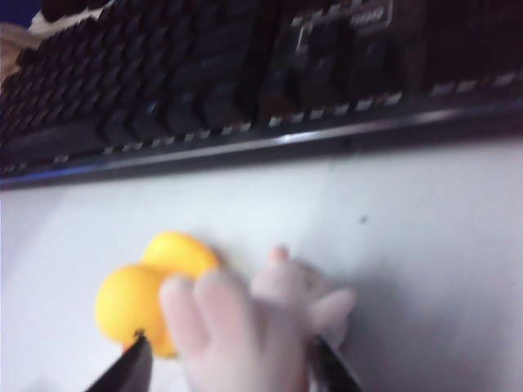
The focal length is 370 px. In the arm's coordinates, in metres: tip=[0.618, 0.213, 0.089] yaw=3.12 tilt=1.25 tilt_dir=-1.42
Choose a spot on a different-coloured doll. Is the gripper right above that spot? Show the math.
Different-coloured doll: at (262, 322)
Going straight down, the gripper lands at: (231, 339)
Gap right in the picture: about 0.012 m
Gap up in the picture: about 0.001 m
Picture right, in the arm's axes = (cos(yaw), sin(yaw)) = (cos(3.12), sin(3.12)) = (-1.000, 0.022)
Picture up, in the arm's axes = (-sin(yaw), cos(yaw)) = (-0.022, -1.000)
Move = gap right * picture right + gap up * picture up = 0.012 * (-1.000, 0.022) + 0.001 * (-0.022, -1.000) = (-0.012, -0.001) m
New position = tip + move = (0.618, 0.213) + (-0.012, -0.001) = (0.606, 0.212) m
Length of the move = sqrt((-0.012)^2 + (-0.001)^2) = 0.012 m
Lined up (within 0.02 m)? 0.012 < 0.02, so yes
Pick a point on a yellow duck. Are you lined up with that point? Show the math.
Yellow duck: at (135, 306)
Going straight down, the gripper lands at: (231, 339)
Gap right in the picture: about -0.043 m
Gap up in the picture: about 0.018 m
Picture right, in the arm's axes = (cos(yaw), sin(yaw)) = (cos(3.12), sin(3.12)) = (-1.000, 0.022)
Picture up, in the arm's axes = (-sin(yaw), cos(yaw)) = (-0.022, -1.000)
Move = gap right * picture right + gap up * picture up = -0.043 * (-1.000, 0.022) + 0.018 * (-0.022, -1.000) = (0.043, -0.019) m
New position = tip + move = (0.618, 0.213) + (0.043, -0.019) = (0.661, 0.194) m
Length of the move = sqrt(0.043^2 + (-0.019)^2) = 0.047 m
Lined up (within 0.02 m)? 0.047 >= 0.02, so no
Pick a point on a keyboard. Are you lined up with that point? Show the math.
Keyboard: at (204, 91)
Going straight down, the gripper lands at: (231, 339)
Gap right in the picture: about -0.024 m
Gap up in the picture: about 0.114 m
Picture right, in the arm's axes = (cos(yaw), sin(yaw)) = (cos(3.12), sin(3.12)) = (-1.000, 0.022)
Picture up, in the arm's axes = (-sin(yaw), cos(yaw)) = (-0.022, -1.000)
Move = gap right * picture right + gap up * picture up = -0.024 * (-1.000, 0.022) + 0.114 * (-0.022, -1.000) = (0.021, -0.115) m
New position = tip + move = (0.618, 0.213) + (0.021, -0.115) = (0.639, 0.098) m
Length of the move = sqrt(0.021^2 + (-0.115)^2) = 0.117 m
Lined up (within 0.02 m)? 0.117 >= 0.02, so no
